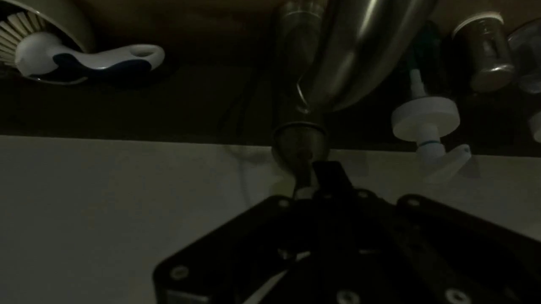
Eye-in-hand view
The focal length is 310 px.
For this image, determine the depth of the lever seen at <301, 175>. Give it in centimeters. -> 22.9 cm.
The spot at pixel <198, 132> and the spot at pixel <477, 61>: which is further from the camera? -> The spot at pixel <198, 132>.
I'd like to know the distance between the spot at pixel <122, 131> and the spot at pixel <337, 41>. Give it in centimeters. -> 33.4 cm.
At what distance from the camera does the spot at pixel <122, 131> appear? Give it in centimeters. -> 37.7 cm.
